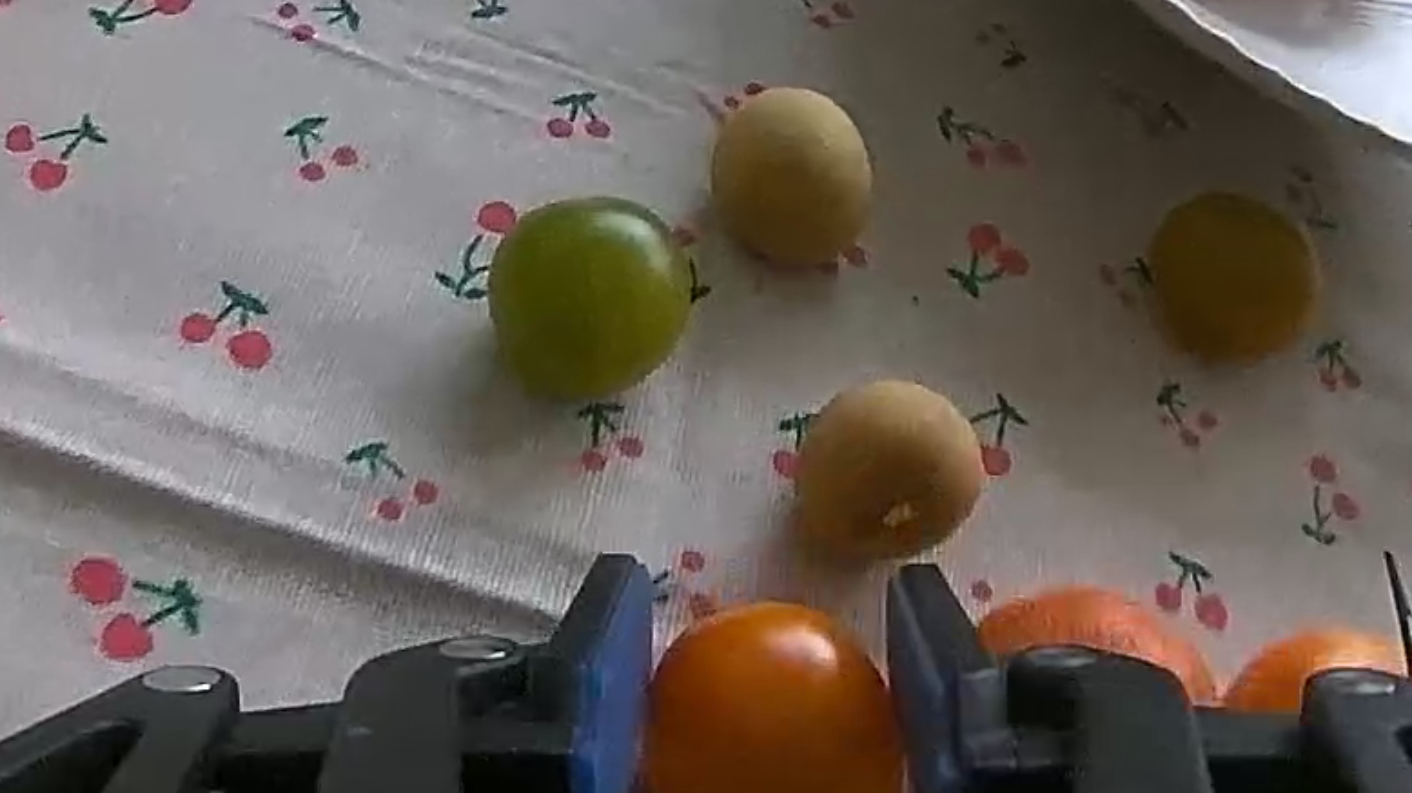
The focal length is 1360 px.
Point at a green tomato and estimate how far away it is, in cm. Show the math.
Location: (587, 298)
Endpoints: (591, 196), (591, 405)
Size in pixels = 405 - 196 = 209 px
True size ≈ 2.9 cm
Distance from the camera = focal length × true size / size in pixels = 1360 × 2.9 / 209 = 18.9 cm
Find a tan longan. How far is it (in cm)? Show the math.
Location: (792, 176)
Endpoints: (791, 88), (791, 269)
Size in pixels = 269 - 88 = 181 px
True size ≈ 2.8 cm
Distance from the camera = focal length × true size / size in pixels = 1360 × 2.8 / 181 = 21.0 cm
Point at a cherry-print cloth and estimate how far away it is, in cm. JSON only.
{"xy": [115, 204], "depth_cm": 18.4}
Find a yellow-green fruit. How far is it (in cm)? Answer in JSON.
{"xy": [1235, 274], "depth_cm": 22.9}
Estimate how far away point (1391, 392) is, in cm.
25.1
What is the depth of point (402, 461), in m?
0.18
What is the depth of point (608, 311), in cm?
18.1
